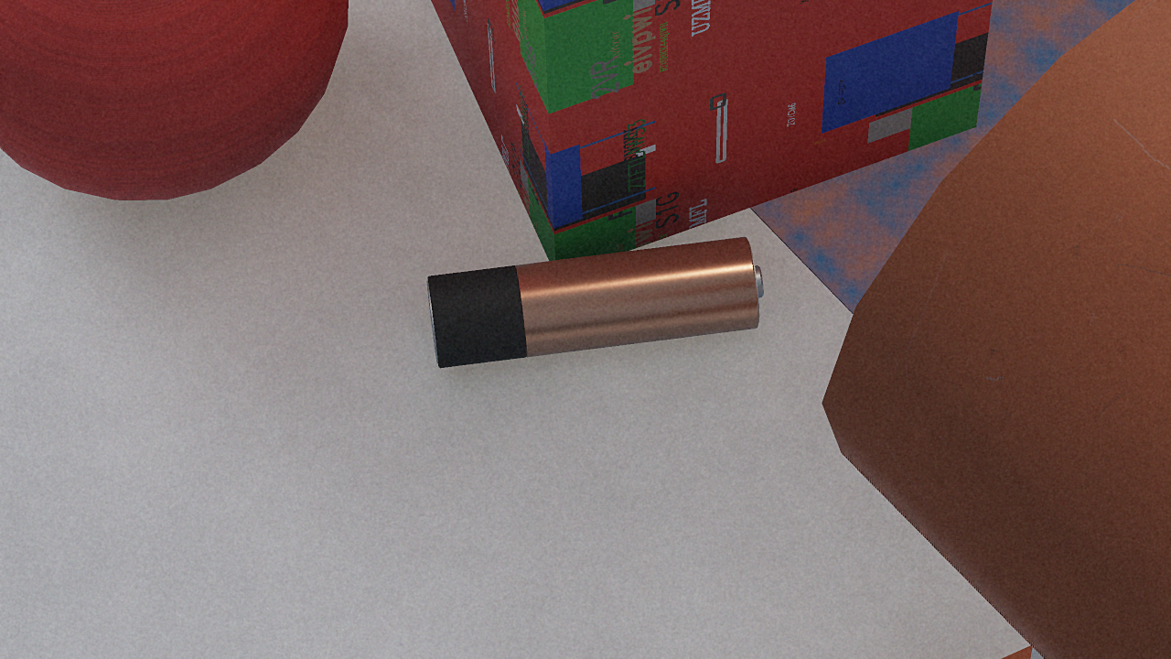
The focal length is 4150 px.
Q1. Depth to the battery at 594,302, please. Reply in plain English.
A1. The distance between the camera and the battery at 594,302 comes out to 633 mm.

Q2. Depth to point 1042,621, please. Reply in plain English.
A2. The distance between the camera and point 1042,621 comes out to 423 mm.

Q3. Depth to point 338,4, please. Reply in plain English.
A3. The distance between the camera and point 338,4 comes out to 634 mm.

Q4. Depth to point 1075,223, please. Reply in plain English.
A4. The distance between the camera and point 1075,223 comes out to 408 mm.

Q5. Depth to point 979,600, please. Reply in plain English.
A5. The distance between the camera and point 979,600 comes out to 623 mm.

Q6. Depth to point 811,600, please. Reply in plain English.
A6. The distance between the camera and point 811,600 comes out to 624 mm.

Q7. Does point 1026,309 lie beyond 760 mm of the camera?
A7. no

